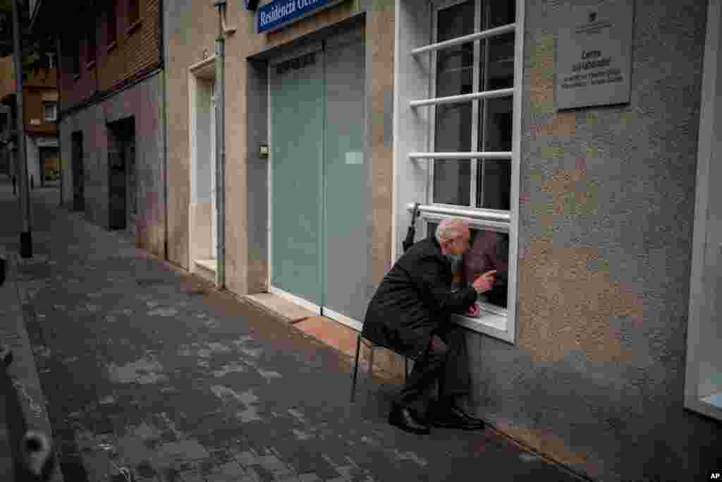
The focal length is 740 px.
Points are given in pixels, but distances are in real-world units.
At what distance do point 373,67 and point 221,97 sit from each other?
4.07 m

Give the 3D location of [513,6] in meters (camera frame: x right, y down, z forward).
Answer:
(0.99, -1.51, 4.80)

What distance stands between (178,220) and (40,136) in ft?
132

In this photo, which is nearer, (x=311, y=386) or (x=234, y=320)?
(x=311, y=386)

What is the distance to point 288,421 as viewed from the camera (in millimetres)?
4980

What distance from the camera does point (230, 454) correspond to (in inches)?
174

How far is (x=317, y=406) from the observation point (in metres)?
5.30

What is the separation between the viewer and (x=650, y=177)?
361 cm

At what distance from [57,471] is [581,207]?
3.19 meters

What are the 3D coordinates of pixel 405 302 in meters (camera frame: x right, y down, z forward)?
(0.28, 0.40, 4.80)

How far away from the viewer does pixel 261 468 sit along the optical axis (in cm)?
422

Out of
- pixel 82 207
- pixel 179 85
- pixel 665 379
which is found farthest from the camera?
pixel 82 207

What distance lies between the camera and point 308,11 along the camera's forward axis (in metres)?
7.09

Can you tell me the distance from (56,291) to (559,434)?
7.54 m

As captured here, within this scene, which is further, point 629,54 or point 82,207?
point 82,207

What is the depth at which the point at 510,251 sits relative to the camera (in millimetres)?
4574

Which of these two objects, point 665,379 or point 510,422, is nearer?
point 665,379

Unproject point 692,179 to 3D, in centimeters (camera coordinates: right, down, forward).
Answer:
(151, -28, 340)

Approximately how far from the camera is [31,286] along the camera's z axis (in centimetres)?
1005

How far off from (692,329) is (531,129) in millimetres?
1509

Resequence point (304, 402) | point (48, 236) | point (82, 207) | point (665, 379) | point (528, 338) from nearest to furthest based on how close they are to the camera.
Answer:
point (665, 379) < point (528, 338) < point (304, 402) < point (48, 236) < point (82, 207)

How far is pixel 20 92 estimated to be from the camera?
13227 mm

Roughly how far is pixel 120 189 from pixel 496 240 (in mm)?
13946
